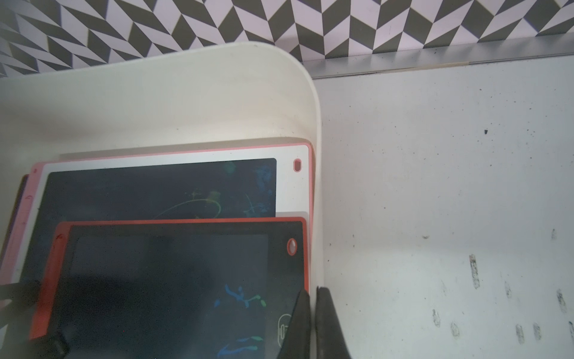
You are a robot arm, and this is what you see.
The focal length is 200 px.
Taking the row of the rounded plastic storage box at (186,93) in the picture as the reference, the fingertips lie below it.
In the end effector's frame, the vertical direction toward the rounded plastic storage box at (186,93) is up.
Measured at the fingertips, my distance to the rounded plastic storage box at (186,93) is 5.2 inches.
